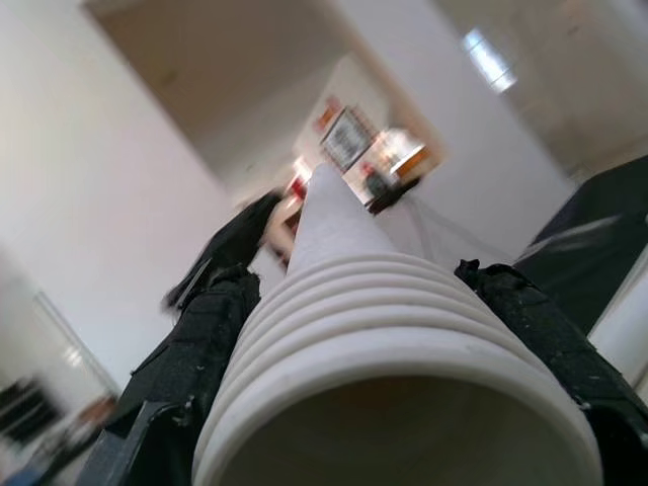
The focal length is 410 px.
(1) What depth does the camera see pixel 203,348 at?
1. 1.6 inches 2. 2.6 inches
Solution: 2
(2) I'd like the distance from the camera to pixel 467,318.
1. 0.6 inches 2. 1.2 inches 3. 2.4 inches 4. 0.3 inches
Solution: 3
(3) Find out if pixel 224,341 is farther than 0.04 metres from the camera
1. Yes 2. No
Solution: 1
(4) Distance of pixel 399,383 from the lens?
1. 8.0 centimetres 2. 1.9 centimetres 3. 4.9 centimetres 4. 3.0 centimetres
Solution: 1
